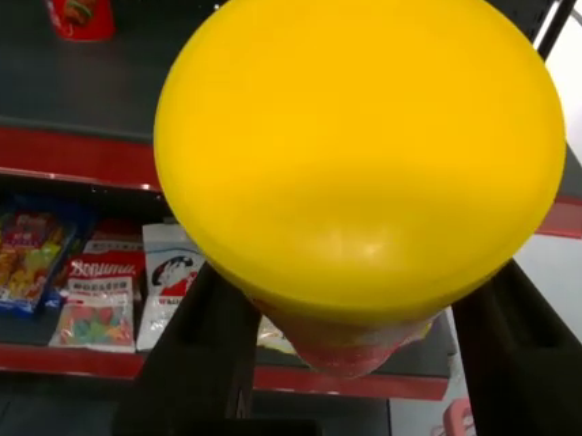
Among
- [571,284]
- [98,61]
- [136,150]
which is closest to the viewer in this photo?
[136,150]

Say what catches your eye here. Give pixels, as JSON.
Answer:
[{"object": "yellow-lidded canister", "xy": [359, 146]}]

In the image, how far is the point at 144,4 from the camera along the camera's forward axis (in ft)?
2.061

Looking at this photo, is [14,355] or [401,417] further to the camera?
[401,417]

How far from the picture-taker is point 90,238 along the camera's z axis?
2.799ft

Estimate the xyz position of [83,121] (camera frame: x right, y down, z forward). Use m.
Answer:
(-0.186, -0.086, 0.425)

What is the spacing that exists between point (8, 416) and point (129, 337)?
1.774 feet

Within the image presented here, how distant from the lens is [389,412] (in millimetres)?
1090

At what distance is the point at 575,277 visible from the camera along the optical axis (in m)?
1.607

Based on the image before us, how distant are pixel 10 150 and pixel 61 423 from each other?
0.844m

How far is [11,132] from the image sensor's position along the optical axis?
415 mm

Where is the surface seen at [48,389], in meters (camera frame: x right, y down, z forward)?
(-0.557, 0.397, 1.077)

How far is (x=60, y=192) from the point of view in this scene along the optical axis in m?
0.897

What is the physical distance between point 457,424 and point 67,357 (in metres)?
0.580

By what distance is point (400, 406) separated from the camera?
1189mm

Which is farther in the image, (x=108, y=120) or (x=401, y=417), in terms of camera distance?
(x=401, y=417)

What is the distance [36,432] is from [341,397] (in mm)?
684

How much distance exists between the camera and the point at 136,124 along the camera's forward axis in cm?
43.1
